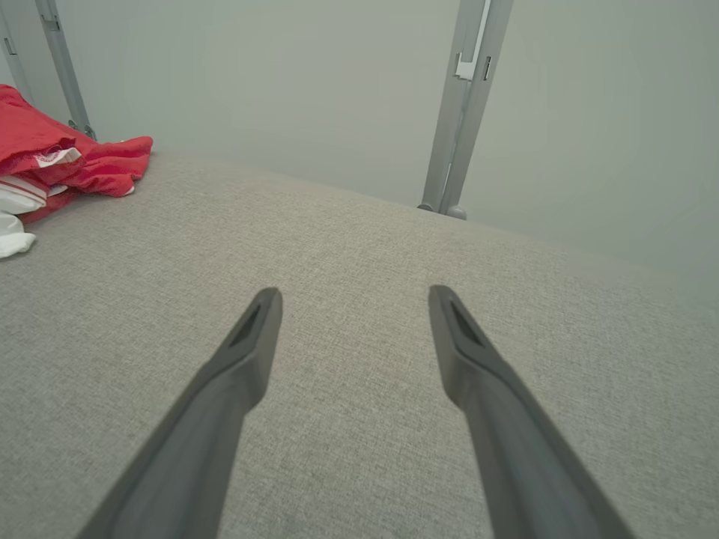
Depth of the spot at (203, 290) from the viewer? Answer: 10.4 inches
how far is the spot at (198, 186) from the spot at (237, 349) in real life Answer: 14.7 inches
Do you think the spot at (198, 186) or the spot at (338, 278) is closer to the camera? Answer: The spot at (338, 278)
